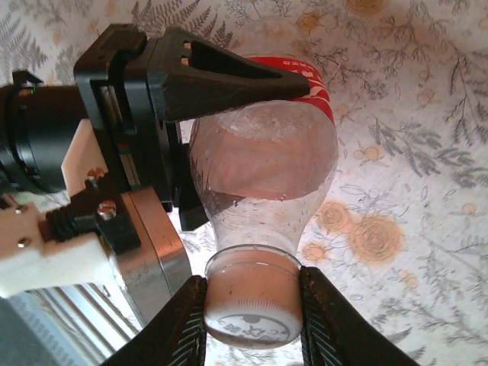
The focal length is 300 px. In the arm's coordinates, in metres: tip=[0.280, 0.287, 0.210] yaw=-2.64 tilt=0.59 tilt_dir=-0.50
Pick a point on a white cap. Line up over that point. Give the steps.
White cap: pixel (252, 306)
Going straight down, the gripper lands at: (251, 285)
Gap right in the picture: about 0.006 m
Gap up in the picture: about 0.001 m
Picture right, in the arm's axes = (cos(yaw), sin(yaw)) = (cos(-2.64), sin(-2.64)) = (-0.877, -0.481)
Picture up, in the arm's axes = (-sin(yaw), cos(yaw)) = (0.481, -0.877)
Move = gap right * picture right + gap up * picture up = 0.006 * (-0.877, -0.481) + 0.001 * (0.481, -0.877) = (-0.005, -0.004) m
Target = tip + move = (0.280, 0.287) + (-0.005, -0.004) = (0.275, 0.283) m
Distance to move = sqrt((-0.005)^2 + (-0.004)^2) = 0.006 m
Already lined up (within 0.02 m)? 0.006 < 0.02, so yes
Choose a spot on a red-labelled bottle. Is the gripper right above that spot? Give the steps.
Red-labelled bottle: pixel (263, 160)
Going straight down, the gripper lands at: (251, 285)
Gap right in the picture: about -0.001 m
Gap up in the picture: about 0.043 m
Picture right, in the arm's axes = (cos(yaw), sin(yaw)) = (cos(-2.64), sin(-2.64)) = (-0.877, -0.481)
Picture up, in the arm's axes = (-sin(yaw), cos(yaw)) = (0.481, -0.877)
Move = gap right * picture right + gap up * picture up = -0.001 * (-0.877, -0.481) + 0.043 * (0.481, -0.877) = (0.022, -0.037) m
Target = tip + move = (0.280, 0.287) + (0.022, -0.037) = (0.302, 0.250) m
Distance to move = sqrt(0.022^2 + (-0.037)^2) = 0.043 m
Lined up (within 0.02 m)? 0.043 >= 0.02, so no
